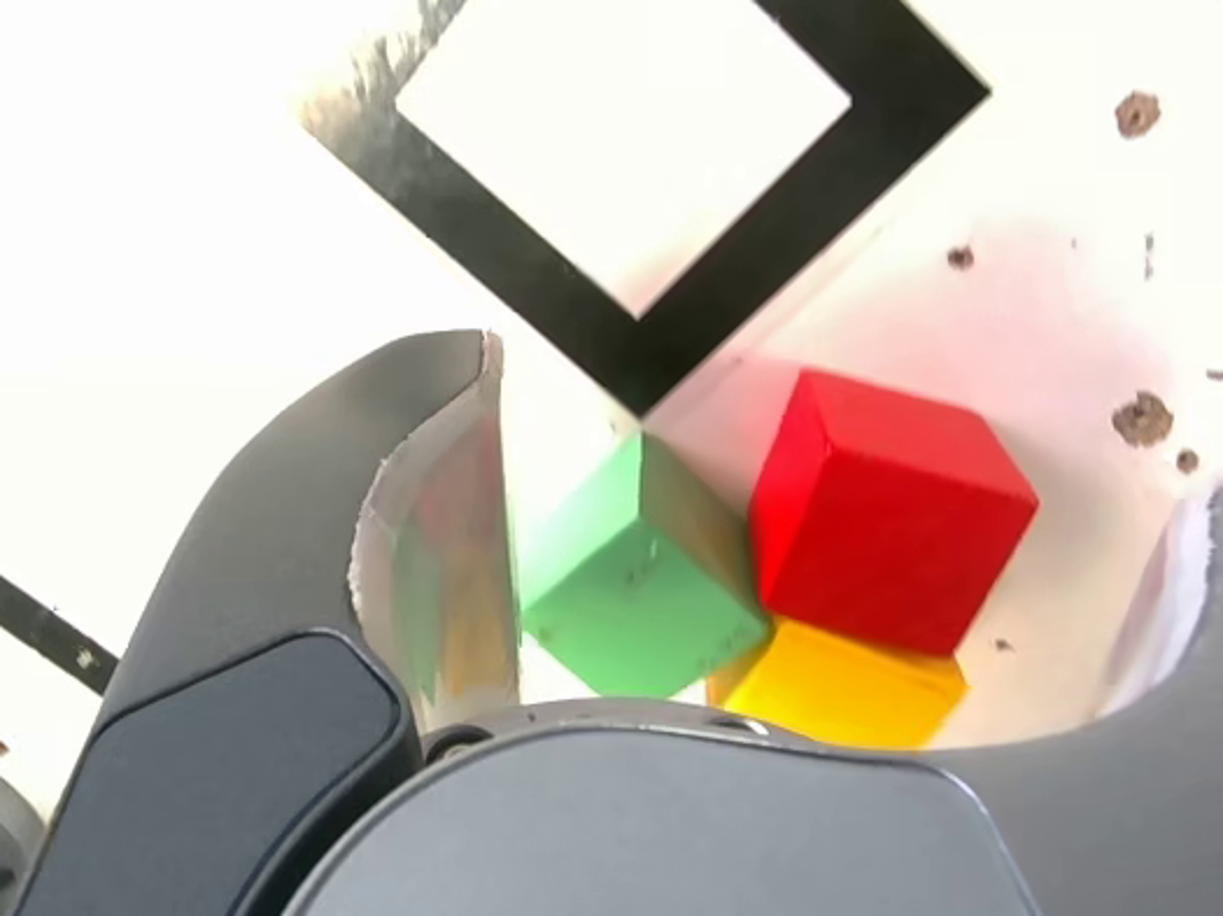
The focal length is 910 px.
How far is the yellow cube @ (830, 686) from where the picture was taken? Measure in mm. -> Looking through the camera, the yellow cube @ (830, 686) is about 191 millimeters away.
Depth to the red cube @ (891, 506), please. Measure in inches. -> From the viewpoint of this photo, the red cube @ (891, 506) is 6.7 inches away.
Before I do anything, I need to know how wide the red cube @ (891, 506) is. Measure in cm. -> The span of the red cube @ (891, 506) from edge to edge is 5.2 centimeters.
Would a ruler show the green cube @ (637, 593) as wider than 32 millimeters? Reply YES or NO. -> YES.
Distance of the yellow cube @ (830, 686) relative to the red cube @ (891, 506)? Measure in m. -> distance from the red cube @ (891, 506) to the yellow cube @ (830, 686) is roughly 0.045 meters
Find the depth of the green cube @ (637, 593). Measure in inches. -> The camera sees the green cube @ (637, 593) at a depth of 7.4 inches.
